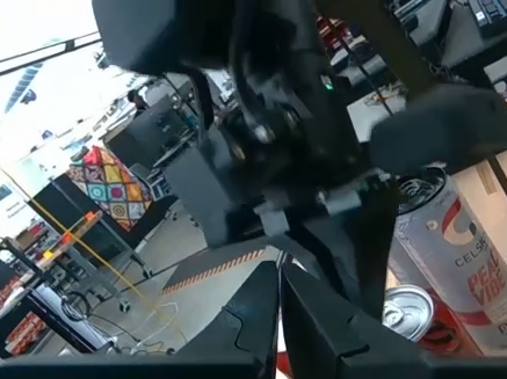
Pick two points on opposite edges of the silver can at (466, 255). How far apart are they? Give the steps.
Real span ≈ 5.5 cm
Endpoints: (428, 281), (490, 240)
Span in the image = sqrt((490 - 428)^2 + (281 - 240)^2) = 74 px
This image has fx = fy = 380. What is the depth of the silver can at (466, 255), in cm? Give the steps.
Depth = focal length * real span / span in the image = 380 * 5.5 / 74 = 28.2 cm
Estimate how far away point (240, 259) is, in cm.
313.9
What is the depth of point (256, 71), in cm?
19.4
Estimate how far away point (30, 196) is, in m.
4.459
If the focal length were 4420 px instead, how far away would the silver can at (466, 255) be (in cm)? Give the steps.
Depth = focal length * real span / span in the image = 4420 * 5.5 / 74 = 328.5 cm
